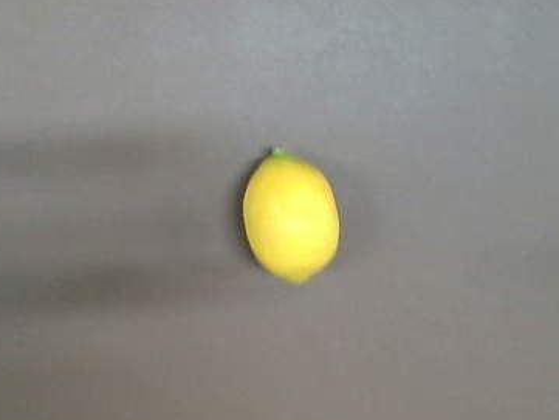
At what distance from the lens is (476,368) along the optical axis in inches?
19.21

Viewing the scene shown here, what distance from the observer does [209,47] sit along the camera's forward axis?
1.382 ft

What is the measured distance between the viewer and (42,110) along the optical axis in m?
0.42

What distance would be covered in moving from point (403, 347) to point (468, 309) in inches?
2.30

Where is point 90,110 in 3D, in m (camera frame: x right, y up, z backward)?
(-0.135, 0.071, -0.421)

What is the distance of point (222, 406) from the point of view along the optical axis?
47.5 centimetres

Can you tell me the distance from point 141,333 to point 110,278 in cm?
5.1

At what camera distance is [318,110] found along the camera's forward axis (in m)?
0.44

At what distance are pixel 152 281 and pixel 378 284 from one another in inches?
6.83

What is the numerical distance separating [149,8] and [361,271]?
0.806ft

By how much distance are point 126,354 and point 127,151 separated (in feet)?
0.52

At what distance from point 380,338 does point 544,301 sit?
131 millimetres

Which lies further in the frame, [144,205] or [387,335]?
[387,335]

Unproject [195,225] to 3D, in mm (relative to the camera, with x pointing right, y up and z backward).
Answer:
(-63, -12, -445)

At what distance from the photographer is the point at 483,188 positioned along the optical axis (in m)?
0.46

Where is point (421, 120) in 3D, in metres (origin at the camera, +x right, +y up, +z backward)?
(0.102, 0.064, -0.445)

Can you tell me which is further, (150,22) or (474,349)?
(474,349)

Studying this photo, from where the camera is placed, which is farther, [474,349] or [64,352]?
[474,349]

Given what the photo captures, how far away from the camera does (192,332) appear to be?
0.46 meters

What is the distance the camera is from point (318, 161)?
44.5 centimetres

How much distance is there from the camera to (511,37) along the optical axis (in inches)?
17.30

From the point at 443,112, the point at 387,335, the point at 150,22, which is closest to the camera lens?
the point at 150,22

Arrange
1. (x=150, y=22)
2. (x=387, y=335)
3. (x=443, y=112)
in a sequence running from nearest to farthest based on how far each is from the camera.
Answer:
1. (x=150, y=22)
2. (x=443, y=112)
3. (x=387, y=335)
